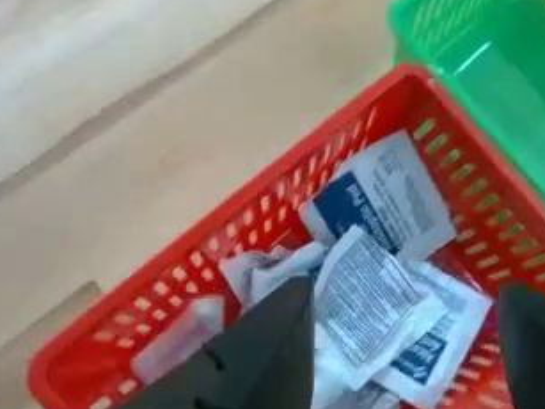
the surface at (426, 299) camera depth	21.1 centimetres
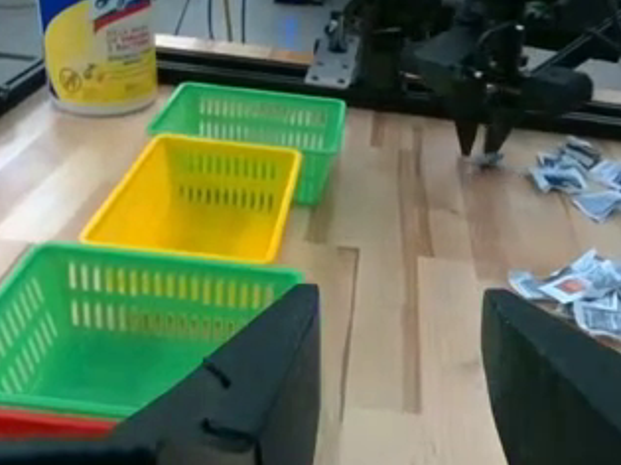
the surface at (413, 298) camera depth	44.2 centimetres
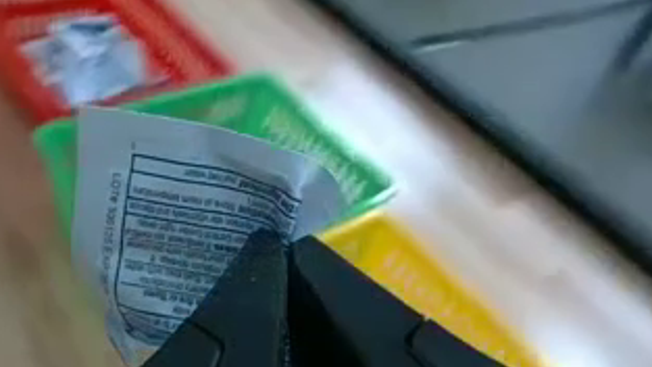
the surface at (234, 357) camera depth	6.6 centimetres
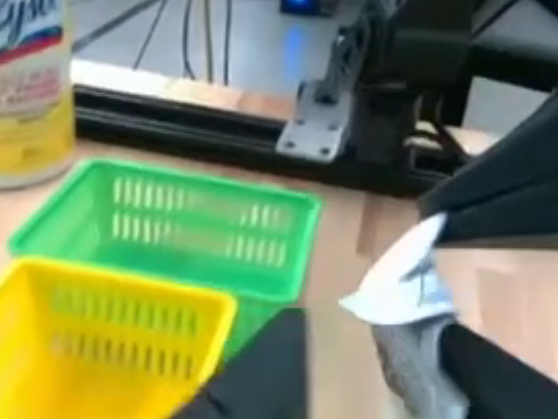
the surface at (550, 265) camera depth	48.5 centimetres
